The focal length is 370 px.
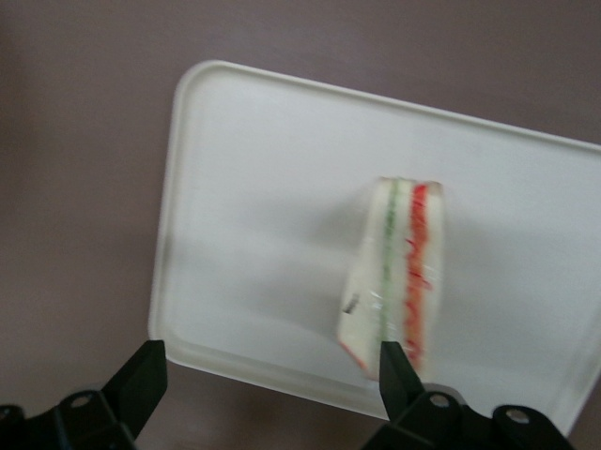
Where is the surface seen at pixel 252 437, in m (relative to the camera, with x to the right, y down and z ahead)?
(-0.051, 0.209, 0.364)

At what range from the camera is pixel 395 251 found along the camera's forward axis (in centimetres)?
26.2

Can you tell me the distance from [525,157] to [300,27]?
0.192 metres

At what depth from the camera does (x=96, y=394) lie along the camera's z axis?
0.353 ft

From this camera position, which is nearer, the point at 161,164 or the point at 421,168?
the point at 421,168

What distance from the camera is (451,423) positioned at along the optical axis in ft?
0.311

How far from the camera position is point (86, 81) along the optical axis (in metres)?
0.295

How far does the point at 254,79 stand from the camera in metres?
0.278

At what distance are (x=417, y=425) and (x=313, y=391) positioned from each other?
0.267m

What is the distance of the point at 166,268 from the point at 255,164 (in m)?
0.126

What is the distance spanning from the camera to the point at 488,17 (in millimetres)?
251

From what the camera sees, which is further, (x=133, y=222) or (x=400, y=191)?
(x=133, y=222)

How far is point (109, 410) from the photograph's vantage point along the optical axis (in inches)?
4.07

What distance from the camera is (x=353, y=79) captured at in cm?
27.1

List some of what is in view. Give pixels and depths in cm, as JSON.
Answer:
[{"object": "wedge", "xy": [399, 277], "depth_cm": 26.1}]

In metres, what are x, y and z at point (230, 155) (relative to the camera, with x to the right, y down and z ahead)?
(-0.059, -0.061, 0.295)

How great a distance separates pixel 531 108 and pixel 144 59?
0.295 metres

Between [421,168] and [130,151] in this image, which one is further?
[130,151]
